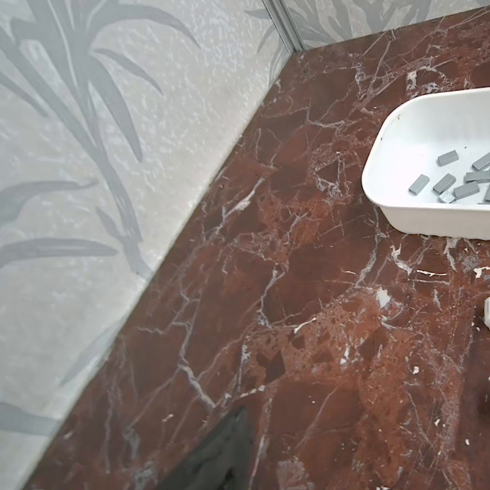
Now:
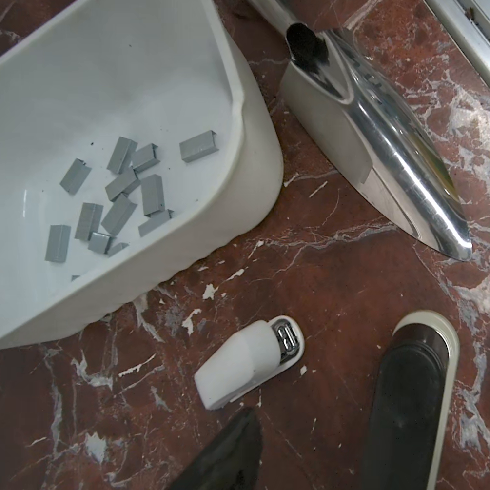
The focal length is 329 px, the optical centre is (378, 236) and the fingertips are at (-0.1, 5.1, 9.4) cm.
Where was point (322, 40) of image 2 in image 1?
out of view
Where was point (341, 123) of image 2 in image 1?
out of view
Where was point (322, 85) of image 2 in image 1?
out of view
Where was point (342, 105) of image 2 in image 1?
out of view
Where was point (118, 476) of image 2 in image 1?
[388, 321]
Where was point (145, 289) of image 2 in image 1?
[464, 236]
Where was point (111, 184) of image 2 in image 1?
[470, 173]
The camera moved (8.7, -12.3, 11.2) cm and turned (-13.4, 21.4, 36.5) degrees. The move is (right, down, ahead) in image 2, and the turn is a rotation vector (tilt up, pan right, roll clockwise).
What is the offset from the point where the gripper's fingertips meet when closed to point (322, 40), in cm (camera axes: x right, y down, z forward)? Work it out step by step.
Same point in image 1: out of view, so can't triangulate
Depth: about 20.6 cm
Right of the camera: about -3.5 cm
Down from the camera: about -11.5 cm
Offset = (right, down, depth) - fingertips = (-3.5, -11.5, 20.6) - (-0.1, 5.1, 9.4) = (-3.4, -16.6, 11.2) cm
Between the fingers? no
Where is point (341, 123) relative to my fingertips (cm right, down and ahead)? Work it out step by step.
Same point in image 1: out of view, so can't triangulate
Depth: about 20.0 cm
Right of the camera: about -2.3 cm
Down from the camera: about -6.4 cm
Offset = (right, down, depth) - fingertips = (-2.3, -6.4, 20.0) - (-0.1, 5.1, 9.4) = (-2.2, -11.5, 10.6) cm
Between the fingers? no
